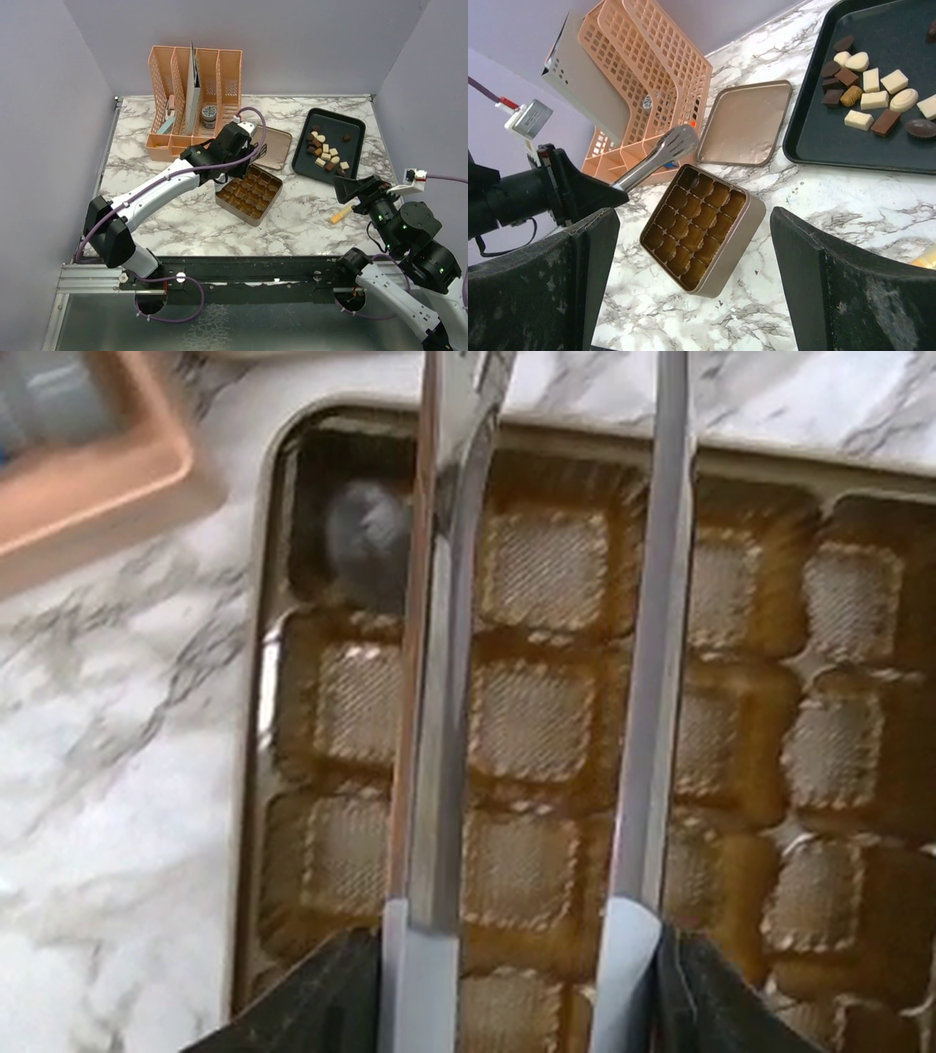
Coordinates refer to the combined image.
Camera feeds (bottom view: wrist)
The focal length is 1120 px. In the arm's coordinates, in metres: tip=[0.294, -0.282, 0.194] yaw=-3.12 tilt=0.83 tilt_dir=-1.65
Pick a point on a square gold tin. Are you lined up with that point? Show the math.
Square gold tin: pixel (877, 760)
Where the gripper would land if lowered straight down: (485, 852)
Error right in the image ~ 0.115 m
Error up in the image ~ 0.026 m
Image right, in the arm's axes = (cos(yaw), sin(yaw)) = (cos(-3.12), sin(-3.12)) = (-1.000, -0.022)
Image up, in the arm's axes = (-sin(yaw), cos(yaw)) = (0.022, -1.000)
Move = error right * image right + error up * image up = 0.115 * (-1.000, -0.022) + 0.026 * (0.022, -1.000) = (-0.114, -0.029) m
Target = tip + move = (0.294, -0.282) + (-0.114, -0.029) = (0.180, -0.311) m
Distance to move = sqrt((-0.114)**2 + (-0.029)**2) = 0.118 m
Lined up (within 0.02 m)? 0.118 >= 0.02, so no
